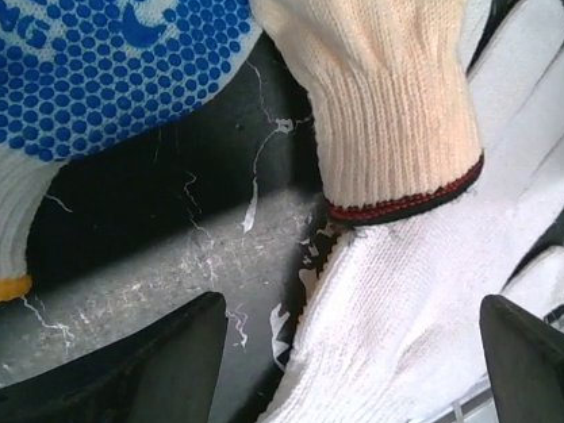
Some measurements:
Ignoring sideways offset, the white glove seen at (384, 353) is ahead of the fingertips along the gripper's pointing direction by 0.023 meters.
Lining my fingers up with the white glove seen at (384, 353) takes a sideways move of 0.013 meters right.
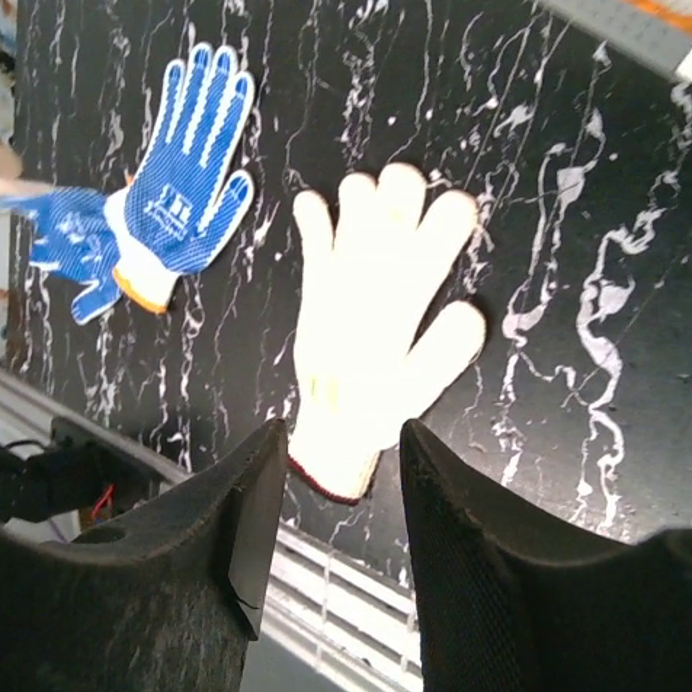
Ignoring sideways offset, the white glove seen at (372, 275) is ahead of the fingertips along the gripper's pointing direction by 0.192 meters.
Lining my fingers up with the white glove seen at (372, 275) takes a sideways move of 0.015 meters right.
